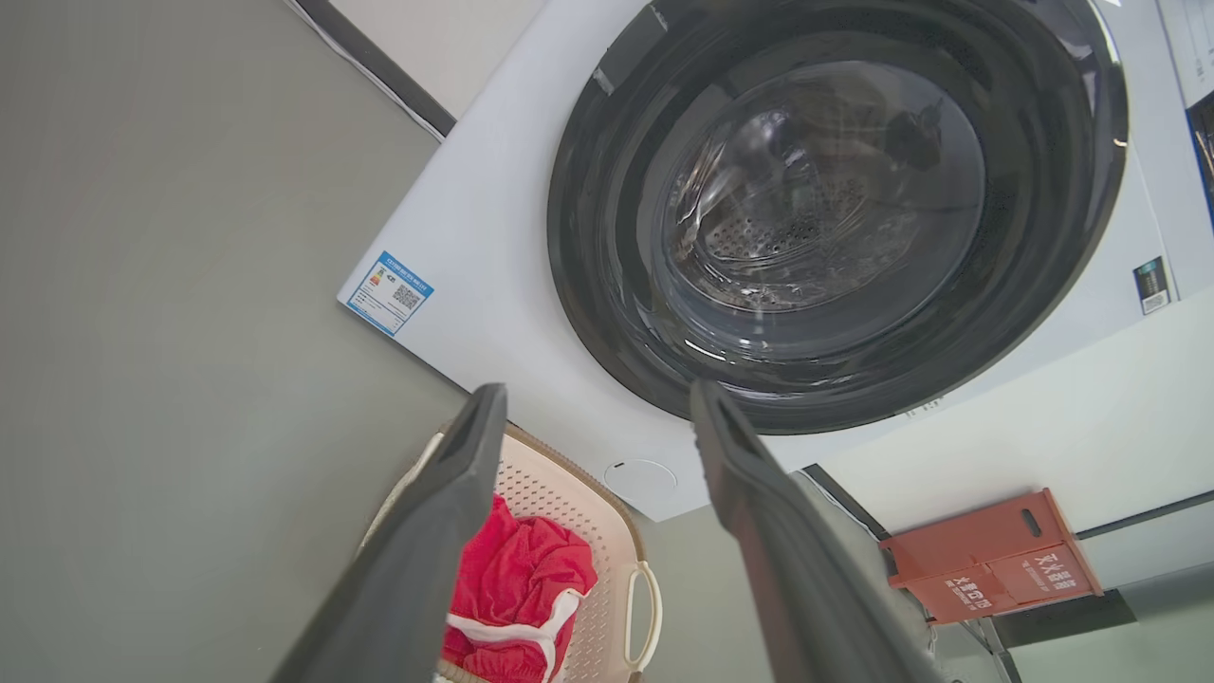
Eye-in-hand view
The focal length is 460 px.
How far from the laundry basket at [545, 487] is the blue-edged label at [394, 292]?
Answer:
29.4 cm
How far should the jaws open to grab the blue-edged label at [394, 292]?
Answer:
6.7 cm
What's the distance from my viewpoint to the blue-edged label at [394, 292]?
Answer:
54.2 cm
